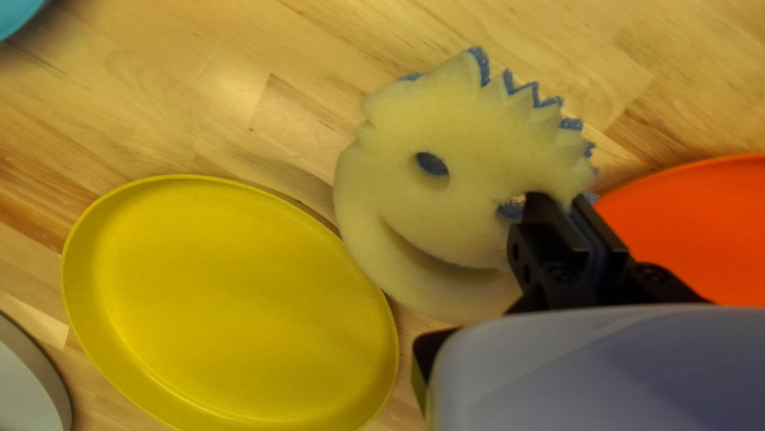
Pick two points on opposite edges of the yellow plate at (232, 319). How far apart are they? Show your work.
Actual span ≈ 23.9 cm
Opposite edges: (65, 303), (386, 303)
Apparent span = 386 − 65 = 321 px
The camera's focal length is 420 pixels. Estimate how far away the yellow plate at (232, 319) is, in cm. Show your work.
Depth = focal length × actual span / apparent span = 420 × 23.9 / 321 = 31.3 cm
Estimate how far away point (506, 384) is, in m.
0.07
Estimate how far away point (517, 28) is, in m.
0.21
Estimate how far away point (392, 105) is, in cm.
14.4
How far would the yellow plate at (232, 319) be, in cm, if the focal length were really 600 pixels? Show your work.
Depth = focal length × actual span / apparent span = 600 × 23.9 / 321 = 44.7 cm
